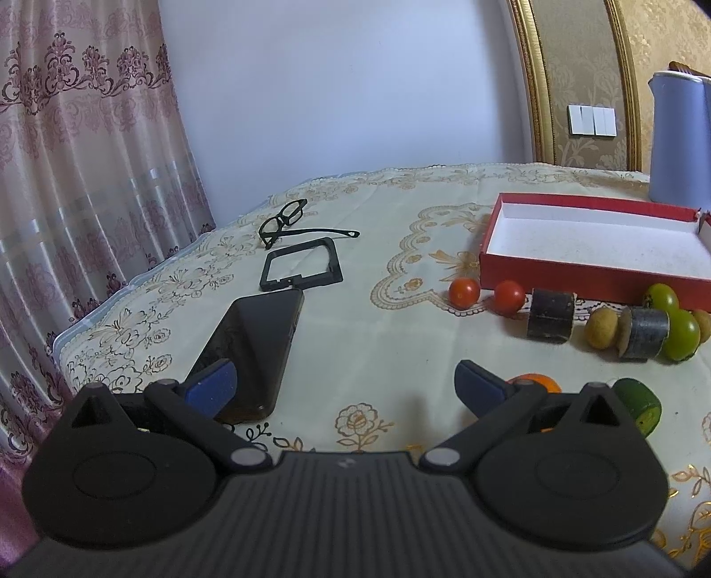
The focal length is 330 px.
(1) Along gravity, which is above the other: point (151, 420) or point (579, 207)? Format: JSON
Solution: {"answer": "point (151, 420)"}
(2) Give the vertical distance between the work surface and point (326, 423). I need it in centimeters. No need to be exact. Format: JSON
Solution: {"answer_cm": 0}
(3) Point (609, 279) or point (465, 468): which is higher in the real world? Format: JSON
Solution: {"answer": "point (465, 468)"}
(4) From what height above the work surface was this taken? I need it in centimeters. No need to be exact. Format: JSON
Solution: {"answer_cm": 16}
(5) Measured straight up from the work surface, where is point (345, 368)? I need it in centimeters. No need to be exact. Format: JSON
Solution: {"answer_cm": 0}
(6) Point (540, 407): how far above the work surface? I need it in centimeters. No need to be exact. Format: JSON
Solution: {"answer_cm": 8}
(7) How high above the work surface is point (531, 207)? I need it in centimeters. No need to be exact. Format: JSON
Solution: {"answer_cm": 2}
